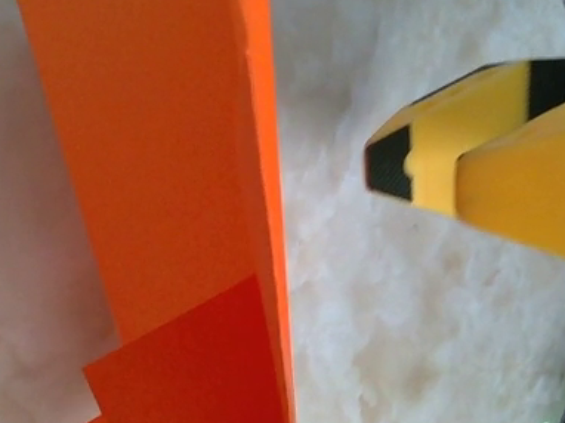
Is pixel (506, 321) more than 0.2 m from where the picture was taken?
Yep
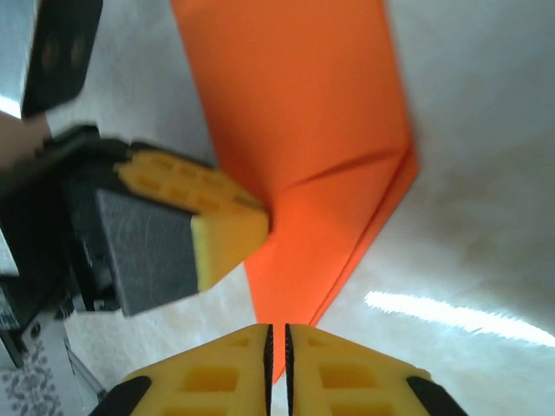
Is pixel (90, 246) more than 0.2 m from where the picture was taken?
Nope
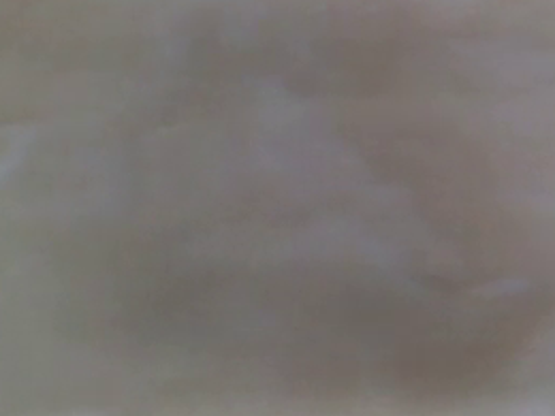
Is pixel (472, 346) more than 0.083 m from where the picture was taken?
Yep
